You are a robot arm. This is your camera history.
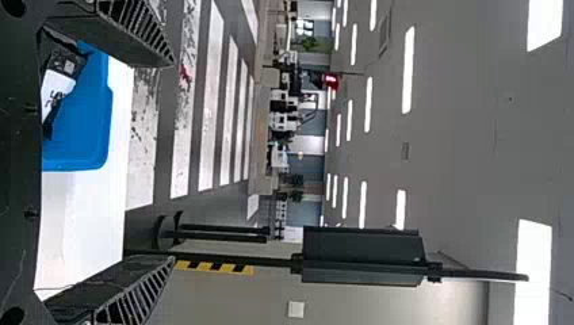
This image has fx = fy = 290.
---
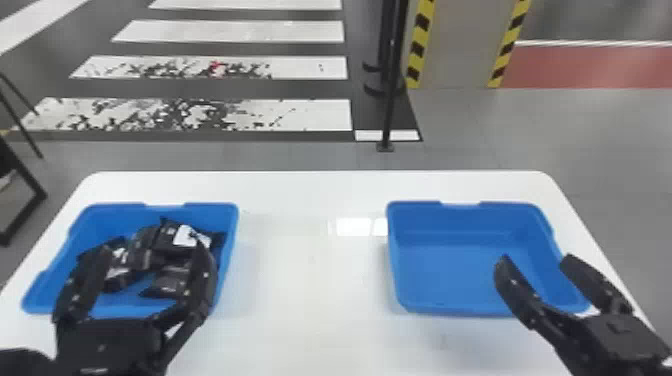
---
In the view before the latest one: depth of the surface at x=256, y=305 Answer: Relative to the camera, the surface at x=256, y=305 sits at a depth of 7.4 feet.
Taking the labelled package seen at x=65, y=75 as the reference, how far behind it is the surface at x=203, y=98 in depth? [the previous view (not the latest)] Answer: The depth gap between the labelled package seen at x=65, y=75 and the farther surface at x=203, y=98 is 8.9 feet.
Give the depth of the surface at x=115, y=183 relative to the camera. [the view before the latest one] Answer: The surface at x=115, y=183 is at a depth of 1.8 feet.
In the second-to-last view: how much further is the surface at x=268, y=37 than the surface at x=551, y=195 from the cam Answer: Subtracting the depth of the surface at x=551, y=195 from that of the surface at x=268, y=37 gives 17.4 feet.
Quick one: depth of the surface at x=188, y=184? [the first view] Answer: From where the picture was taken, the surface at x=188, y=184 is about 9.3 feet away.
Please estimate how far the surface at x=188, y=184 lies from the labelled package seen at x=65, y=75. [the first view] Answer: The direct distance between the surface at x=188, y=184 and the labelled package seen at x=65, y=75 works out to 8.4 feet.
